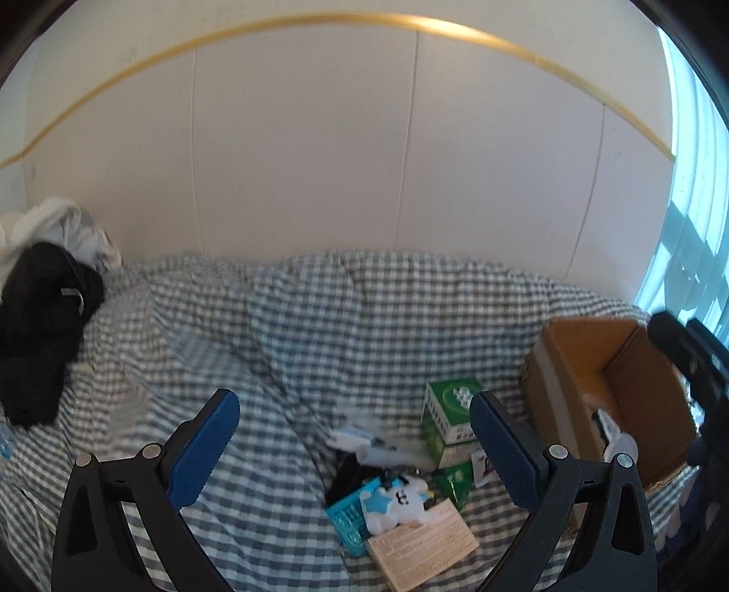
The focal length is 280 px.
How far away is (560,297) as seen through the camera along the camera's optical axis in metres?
0.43

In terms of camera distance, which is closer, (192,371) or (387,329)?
(192,371)

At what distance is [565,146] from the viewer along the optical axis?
34.1 centimetres

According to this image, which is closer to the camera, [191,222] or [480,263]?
[480,263]

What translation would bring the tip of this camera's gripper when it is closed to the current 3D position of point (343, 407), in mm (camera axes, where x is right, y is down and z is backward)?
(-14, 104, -259)

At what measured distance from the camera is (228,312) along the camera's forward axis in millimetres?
409

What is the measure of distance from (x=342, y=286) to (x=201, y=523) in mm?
376

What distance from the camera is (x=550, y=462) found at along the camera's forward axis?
0.189 ft

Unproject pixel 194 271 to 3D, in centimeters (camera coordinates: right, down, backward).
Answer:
(-28.5, -7.2, -44.1)

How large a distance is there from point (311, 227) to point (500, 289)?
35.1cm

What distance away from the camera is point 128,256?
544 mm

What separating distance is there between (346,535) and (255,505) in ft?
0.34

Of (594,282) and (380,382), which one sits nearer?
(380,382)

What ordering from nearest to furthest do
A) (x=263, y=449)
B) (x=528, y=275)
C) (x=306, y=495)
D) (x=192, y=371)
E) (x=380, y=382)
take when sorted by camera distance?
(x=306, y=495) < (x=263, y=449) < (x=192, y=371) < (x=380, y=382) < (x=528, y=275)

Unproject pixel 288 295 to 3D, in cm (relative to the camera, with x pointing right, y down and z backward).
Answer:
(-10.1, -2.5, -42.5)

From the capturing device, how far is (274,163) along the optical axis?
1.393ft

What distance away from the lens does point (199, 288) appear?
42.2 cm

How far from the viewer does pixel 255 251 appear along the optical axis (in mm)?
524

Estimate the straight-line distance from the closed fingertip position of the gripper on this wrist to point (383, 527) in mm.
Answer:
190

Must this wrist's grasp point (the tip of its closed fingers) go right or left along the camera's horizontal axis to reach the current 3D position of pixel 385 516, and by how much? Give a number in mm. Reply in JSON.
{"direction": "right", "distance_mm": 30}

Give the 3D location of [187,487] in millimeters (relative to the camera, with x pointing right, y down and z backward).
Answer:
(-50, 53, -61)

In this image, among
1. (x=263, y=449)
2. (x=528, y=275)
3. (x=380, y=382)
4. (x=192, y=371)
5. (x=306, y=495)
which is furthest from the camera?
(x=528, y=275)

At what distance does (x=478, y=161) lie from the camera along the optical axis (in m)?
0.39

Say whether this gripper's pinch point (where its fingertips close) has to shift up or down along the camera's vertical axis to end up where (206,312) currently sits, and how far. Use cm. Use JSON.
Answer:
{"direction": "up", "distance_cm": 3.4}

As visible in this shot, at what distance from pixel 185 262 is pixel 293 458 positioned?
41.4cm

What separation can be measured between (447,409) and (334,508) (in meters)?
0.17

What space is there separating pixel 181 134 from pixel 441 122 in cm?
47.5
